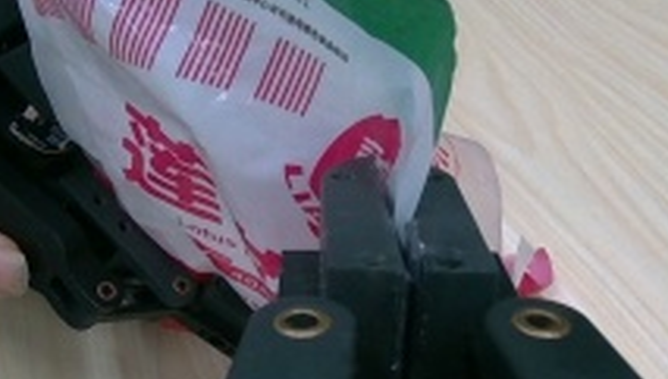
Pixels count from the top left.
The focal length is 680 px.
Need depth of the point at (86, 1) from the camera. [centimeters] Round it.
It's roughly 9 centimeters from the lens.
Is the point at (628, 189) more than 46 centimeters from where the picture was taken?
No
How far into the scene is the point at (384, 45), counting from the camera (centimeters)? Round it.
It's about 10 centimeters away.
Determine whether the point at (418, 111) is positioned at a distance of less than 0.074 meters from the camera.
No
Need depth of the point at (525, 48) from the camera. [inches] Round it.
Depth: 14 inches.
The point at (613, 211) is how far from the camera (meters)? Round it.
Roughly 0.28 meters from the viewpoint.
